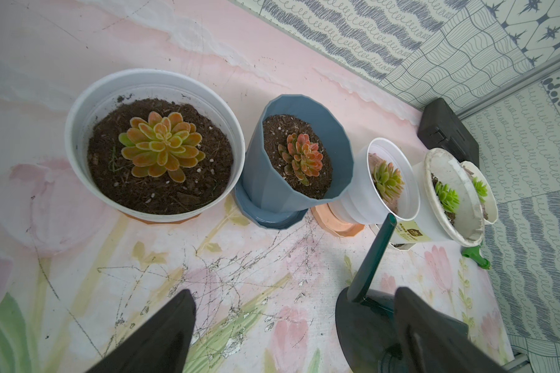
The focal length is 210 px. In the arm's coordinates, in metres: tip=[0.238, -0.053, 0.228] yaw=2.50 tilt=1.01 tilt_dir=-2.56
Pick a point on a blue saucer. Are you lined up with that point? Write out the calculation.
Blue saucer: pixel (272, 220)
Going straight down, the gripper lands at: (214, 293)
Offset right in the picture ≈ 0.071 m
Offset up in the picture ≈ 0.095 m
Picture right, in the arm's axes = (cos(yaw), sin(yaw)) = (cos(2.50), sin(2.50)) = (-0.801, 0.598)
Picture up, in the arm's axes = (-sin(yaw), cos(yaw)) = (-0.598, -0.801)
Move = offset right · picture right + offset up · picture up = 0.071 · (-0.801, 0.598) + 0.095 · (-0.598, -0.801) = (-0.114, -0.034) m
New position = tip + move = (0.238, -0.053) + (-0.114, -0.034) = (0.124, -0.087) m
Distance to move = √((-0.114)² + (-0.034)²) = 0.119 m
Lined up (within 0.02 m)? 0.119 ≥ 0.02, so no
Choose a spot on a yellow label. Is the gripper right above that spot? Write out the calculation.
Yellow label: pixel (409, 231)
Going straight down, the gripper lands at: (214, 293)
Offset right in the picture ≈ 0.321 m
Offset up in the picture ≈ 0.096 m
Picture right, in the arm's axes = (cos(yaw), sin(yaw)) = (cos(2.50), sin(2.50)) = (-0.801, 0.598)
Picture up, in the arm's axes = (-sin(yaw), cos(yaw)) = (-0.598, -0.801)
Move = offset right · picture right + offset up · picture up = 0.321 · (-0.801, 0.598) + 0.096 · (-0.598, -0.801) = (-0.315, 0.115) m
New position = tip + move = (0.238, -0.053) + (-0.315, 0.115) = (-0.077, 0.062) m
Distance to move = √((-0.315)² + 0.115²) = 0.335 m
Lined up (within 0.02 m)? 0.335 ≥ 0.02, so no
